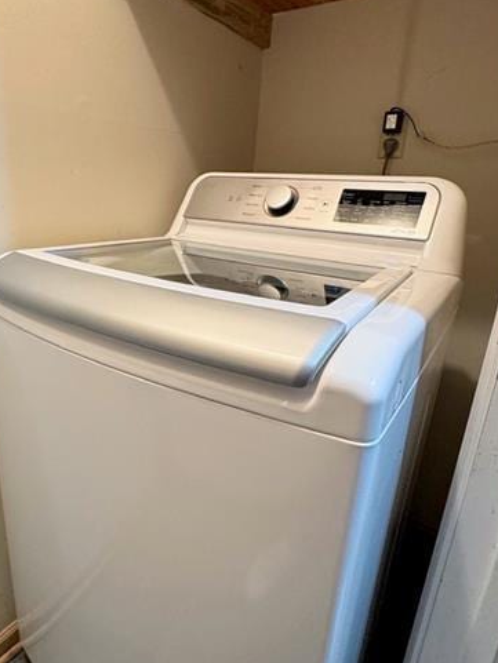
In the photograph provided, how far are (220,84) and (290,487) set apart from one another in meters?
1.32

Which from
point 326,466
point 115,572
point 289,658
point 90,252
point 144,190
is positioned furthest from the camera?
point 144,190

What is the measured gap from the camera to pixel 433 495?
5.06 feet

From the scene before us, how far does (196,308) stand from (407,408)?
0.30 m

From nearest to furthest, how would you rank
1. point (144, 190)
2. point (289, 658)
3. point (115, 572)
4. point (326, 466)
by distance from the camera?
point (326, 466) < point (289, 658) < point (115, 572) < point (144, 190)

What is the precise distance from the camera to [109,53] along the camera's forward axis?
1004 millimetres

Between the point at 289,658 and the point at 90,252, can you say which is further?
the point at 90,252

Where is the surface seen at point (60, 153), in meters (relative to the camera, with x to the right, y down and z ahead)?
(-0.43, -0.40, 0.95)

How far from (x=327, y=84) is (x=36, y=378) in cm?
131

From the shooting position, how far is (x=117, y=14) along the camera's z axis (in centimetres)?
100

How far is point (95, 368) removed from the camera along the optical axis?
1.90 ft

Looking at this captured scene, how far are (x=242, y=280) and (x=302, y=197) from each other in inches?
15.8

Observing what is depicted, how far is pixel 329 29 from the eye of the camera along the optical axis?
1.42 m

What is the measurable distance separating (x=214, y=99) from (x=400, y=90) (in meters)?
0.55

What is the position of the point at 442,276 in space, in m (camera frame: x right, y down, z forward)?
(0.36, -0.11, 0.90)

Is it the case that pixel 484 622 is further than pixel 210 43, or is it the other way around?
pixel 210 43

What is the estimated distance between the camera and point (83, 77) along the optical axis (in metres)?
0.96

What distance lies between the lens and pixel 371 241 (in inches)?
40.0

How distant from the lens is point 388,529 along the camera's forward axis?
77cm

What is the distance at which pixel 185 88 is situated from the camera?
1.26 metres

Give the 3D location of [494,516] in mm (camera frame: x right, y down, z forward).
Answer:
(348, 265, 689)

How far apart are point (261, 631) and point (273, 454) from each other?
256 millimetres
